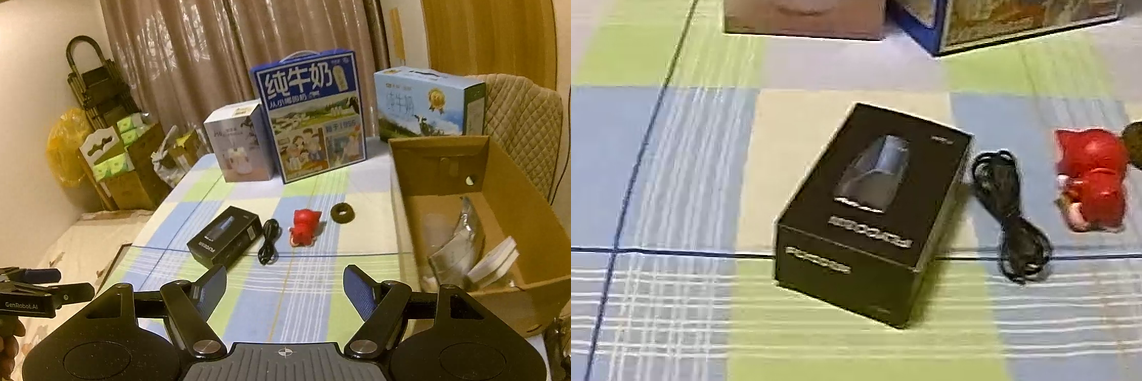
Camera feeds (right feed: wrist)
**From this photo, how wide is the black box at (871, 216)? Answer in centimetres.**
8.3 cm.

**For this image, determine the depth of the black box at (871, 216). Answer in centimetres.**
40.5 cm.

